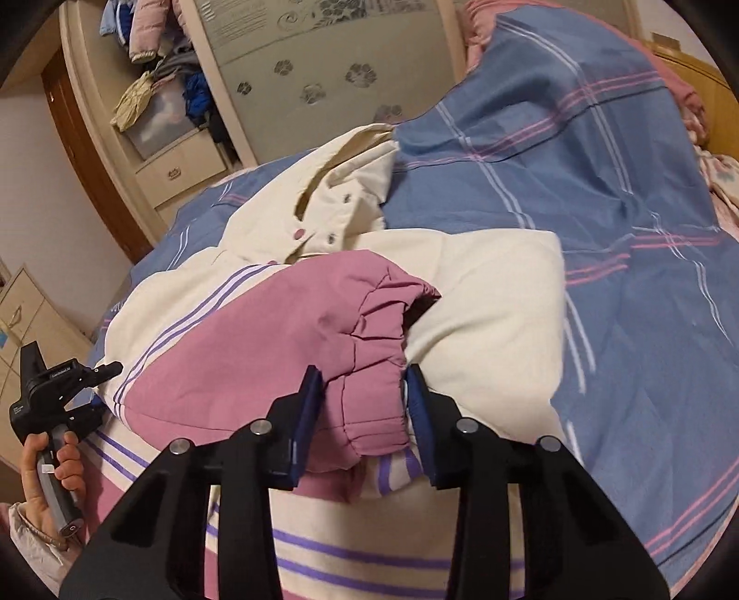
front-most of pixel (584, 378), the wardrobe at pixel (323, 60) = Pixel (584, 378)
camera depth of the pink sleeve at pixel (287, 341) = 14.2 centimeters
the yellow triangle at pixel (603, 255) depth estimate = Not found
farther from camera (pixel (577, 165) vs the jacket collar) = Pixel (577, 165)
